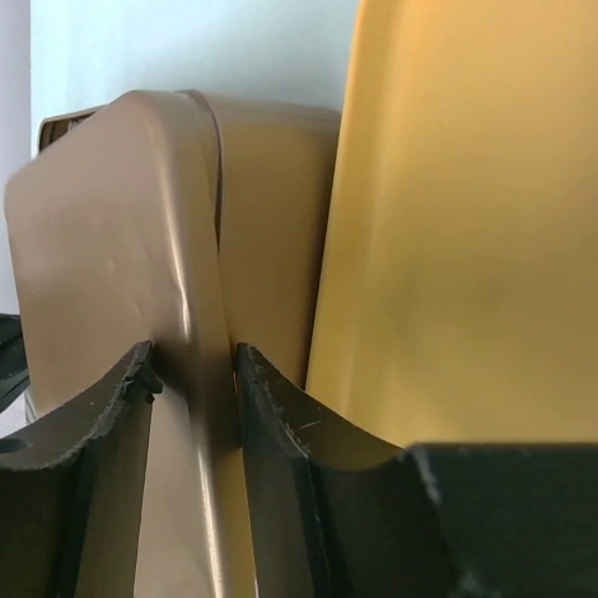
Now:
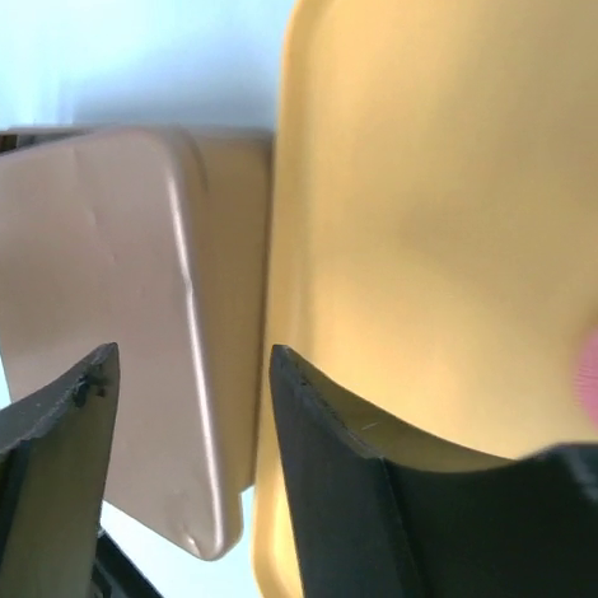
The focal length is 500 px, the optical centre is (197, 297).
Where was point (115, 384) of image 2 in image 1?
on the gripper
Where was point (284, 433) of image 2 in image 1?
on the gripper
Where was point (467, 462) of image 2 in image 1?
on the gripper
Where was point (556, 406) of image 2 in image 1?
out of view
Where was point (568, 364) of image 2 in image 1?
out of view
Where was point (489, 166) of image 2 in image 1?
out of view
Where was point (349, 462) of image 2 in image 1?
on the gripper
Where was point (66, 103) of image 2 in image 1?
hidden
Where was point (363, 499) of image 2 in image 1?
on the gripper
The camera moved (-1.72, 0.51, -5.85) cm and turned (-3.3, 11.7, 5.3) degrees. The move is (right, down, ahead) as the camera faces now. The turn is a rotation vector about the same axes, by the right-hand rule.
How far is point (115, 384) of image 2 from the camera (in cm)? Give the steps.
In image 1: it moves with the camera, so can't triangulate
Depth ≈ 13.6 cm
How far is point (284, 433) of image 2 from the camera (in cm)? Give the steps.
In image 1: it moves with the camera, so can't triangulate
Depth ≈ 12.2 cm
